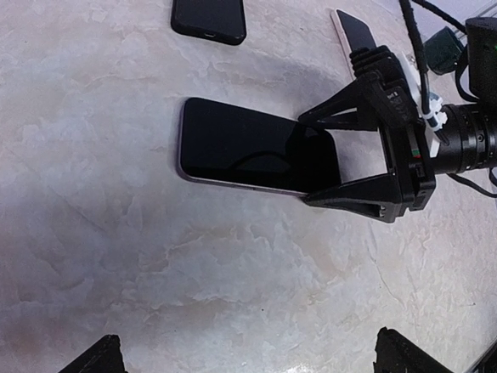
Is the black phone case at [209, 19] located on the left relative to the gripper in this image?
yes
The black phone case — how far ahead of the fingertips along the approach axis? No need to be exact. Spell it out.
twenty-four centimetres
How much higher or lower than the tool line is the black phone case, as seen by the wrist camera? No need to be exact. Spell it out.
up: fourteen centimetres
